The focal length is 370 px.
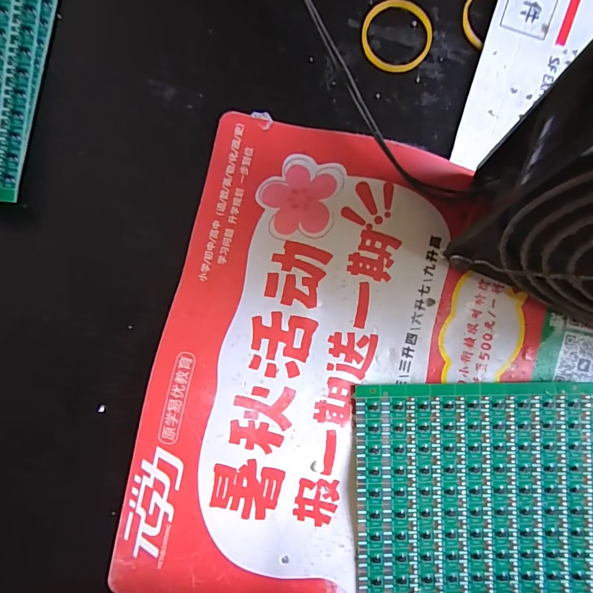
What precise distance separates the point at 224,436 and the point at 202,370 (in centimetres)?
2.7

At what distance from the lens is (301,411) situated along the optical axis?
0.144 metres

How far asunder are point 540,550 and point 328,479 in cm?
8.9

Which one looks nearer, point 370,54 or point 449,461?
point 449,461

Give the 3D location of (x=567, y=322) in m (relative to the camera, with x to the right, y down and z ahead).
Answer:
(0.113, 0.011, 0.148)

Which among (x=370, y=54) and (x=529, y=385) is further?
(x=370, y=54)

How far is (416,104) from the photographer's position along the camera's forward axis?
166 millimetres

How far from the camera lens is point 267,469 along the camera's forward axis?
5.65 inches

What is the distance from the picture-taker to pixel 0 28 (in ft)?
0.515

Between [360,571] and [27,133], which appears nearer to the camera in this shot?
[360,571]

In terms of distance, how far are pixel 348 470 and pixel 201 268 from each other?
101 mm

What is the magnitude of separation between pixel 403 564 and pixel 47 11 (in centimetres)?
26.1

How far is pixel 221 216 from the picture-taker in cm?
16.0

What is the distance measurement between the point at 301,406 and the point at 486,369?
0.254 feet

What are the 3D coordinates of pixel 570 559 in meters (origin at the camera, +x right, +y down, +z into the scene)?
(0.109, 0.104, 0.132)

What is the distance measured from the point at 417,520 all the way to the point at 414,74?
0.185 m

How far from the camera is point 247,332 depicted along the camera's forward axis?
150 mm

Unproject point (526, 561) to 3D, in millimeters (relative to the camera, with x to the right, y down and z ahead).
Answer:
(91, 106, 133)

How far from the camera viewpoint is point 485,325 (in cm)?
15.0

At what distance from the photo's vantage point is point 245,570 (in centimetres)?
14.1

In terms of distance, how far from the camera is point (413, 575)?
0.135 metres
